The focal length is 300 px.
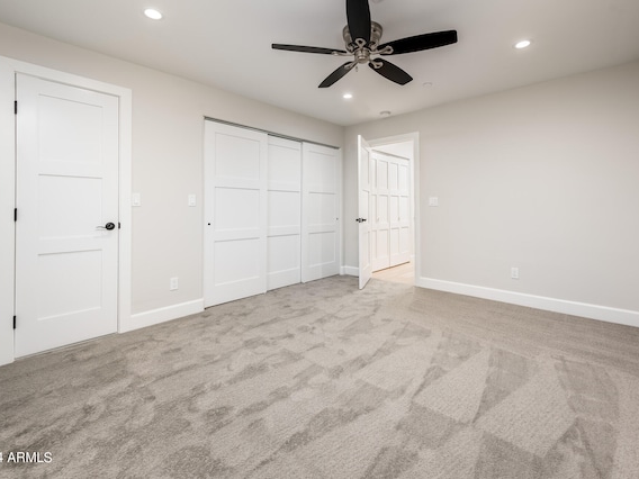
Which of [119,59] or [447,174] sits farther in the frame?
[447,174]

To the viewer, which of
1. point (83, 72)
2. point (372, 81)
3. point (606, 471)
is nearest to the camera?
point (606, 471)

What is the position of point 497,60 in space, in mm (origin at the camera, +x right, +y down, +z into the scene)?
(1668, -1672, 2749)

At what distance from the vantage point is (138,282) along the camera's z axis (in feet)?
9.82

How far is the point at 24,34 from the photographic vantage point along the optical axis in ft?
7.88

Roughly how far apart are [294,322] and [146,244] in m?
1.63

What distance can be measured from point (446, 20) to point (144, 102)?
2755 millimetres

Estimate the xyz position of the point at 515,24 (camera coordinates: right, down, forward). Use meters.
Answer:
(1.48, -1.62, 2.21)

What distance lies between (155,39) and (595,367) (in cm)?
416

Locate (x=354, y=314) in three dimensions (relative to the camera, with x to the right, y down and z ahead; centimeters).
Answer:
(38, 80, 320)

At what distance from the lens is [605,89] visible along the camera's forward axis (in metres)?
2.85

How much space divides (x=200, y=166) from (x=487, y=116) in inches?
136

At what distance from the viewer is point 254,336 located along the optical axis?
268cm

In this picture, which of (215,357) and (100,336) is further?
(100,336)

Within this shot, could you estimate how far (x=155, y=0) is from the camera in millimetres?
2077

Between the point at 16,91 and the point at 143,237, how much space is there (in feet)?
4.57

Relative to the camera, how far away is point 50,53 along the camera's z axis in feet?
8.24

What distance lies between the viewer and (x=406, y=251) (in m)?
6.49

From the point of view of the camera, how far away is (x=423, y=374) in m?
1.99

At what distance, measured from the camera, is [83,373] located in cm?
213

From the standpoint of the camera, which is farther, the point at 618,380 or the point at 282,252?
the point at 282,252

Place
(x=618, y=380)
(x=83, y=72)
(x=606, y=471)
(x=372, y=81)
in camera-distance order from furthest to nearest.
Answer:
(x=372, y=81)
(x=83, y=72)
(x=618, y=380)
(x=606, y=471)

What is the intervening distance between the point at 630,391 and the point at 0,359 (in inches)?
167
